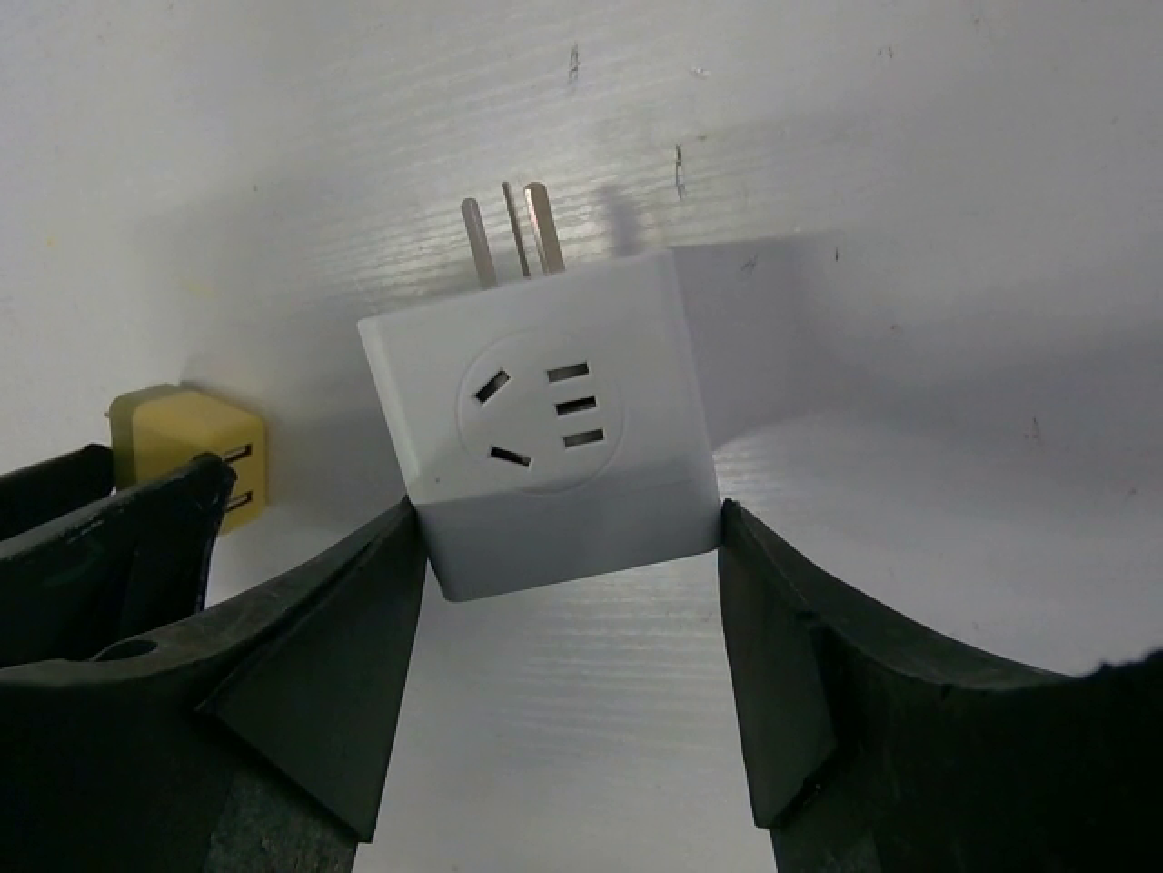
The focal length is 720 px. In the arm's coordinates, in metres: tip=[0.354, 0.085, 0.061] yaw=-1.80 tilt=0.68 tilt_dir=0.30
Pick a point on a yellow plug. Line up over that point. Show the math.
Yellow plug: at (164, 426)
Spot straight below the gripper: (570, 521)
Error right in the image ≈ -0.155 m
Error up in the image ≈ -0.003 m
Image right, in the arm's axes = (cos(yaw), sin(yaw)) = (cos(-1.80), sin(-1.80)) = (-0.227, -0.974)
Image up, in the arm's axes = (-sin(yaw), cos(yaw)) = (0.974, -0.227)
Move = error right × image right + error up × image up = -0.155 × (-0.227, -0.974) + (-0.003) × (0.974, -0.227) = (0.032, 0.152) m
Goal = tip + move = (0.354, 0.085) + (0.032, 0.152) = (0.386, 0.237) m
Length of the move = √(0.032² + 0.152²) = 0.155 m
Lined up before moving (within 0.02 m)? 0.155 ≥ 0.02, so no
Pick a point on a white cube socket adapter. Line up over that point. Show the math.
White cube socket adapter: at (542, 408)
Spot straight below the gripper: (570, 521)
Error right in the image ≈ 0.001 m
Error up in the image ≈ 0.028 m
Image right, in the arm's axes = (cos(yaw), sin(yaw)) = (cos(-1.80), sin(-1.80)) = (-0.227, -0.974)
Image up, in the arm's axes = (-sin(yaw), cos(yaw)) = (0.974, -0.227)
Move = error right × image right + error up × image up = 0.001 × (-0.227, -0.974) + 0.028 × (0.974, -0.227) = (0.027, -0.007) m
Goal = tip + move = (0.354, 0.085) + (0.027, -0.007) = (0.381, 0.078) m
Length of the move = √(0.027² + (-0.007)²) = 0.028 m
Lined up before moving (within 0.02 m)? 0.028 ≥ 0.02, so no
